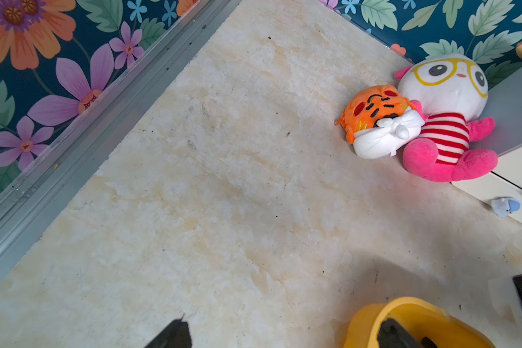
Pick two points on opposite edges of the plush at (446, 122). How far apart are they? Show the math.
Real span ≈ 17.8 cm
Opposite edges: (441, 56), (452, 180)
Span in pixels = √((452 − 441)² + (180 − 56)²) = 124 px
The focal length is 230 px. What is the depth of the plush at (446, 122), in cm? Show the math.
Depth = focal length × real span / span in pixels = 230 × 17.8 / 124 = 33.0 cm
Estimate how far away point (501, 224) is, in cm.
38.2
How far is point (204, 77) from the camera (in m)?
0.331
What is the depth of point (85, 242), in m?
0.237
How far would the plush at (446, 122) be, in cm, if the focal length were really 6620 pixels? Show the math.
Depth = focal length × real span / span in pixels = 6620 × 17.8 / 124 = 950.3 cm
